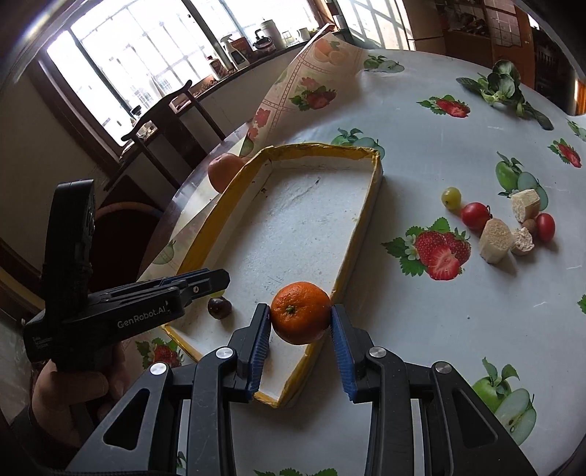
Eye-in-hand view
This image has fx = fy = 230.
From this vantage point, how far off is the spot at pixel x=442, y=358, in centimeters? 14.4
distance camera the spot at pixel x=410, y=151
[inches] 10.3
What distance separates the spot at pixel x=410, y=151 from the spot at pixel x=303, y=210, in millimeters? 174
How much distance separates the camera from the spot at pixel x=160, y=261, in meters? 0.307
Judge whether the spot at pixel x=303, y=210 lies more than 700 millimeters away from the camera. no
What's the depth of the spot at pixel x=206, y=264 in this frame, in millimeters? 286
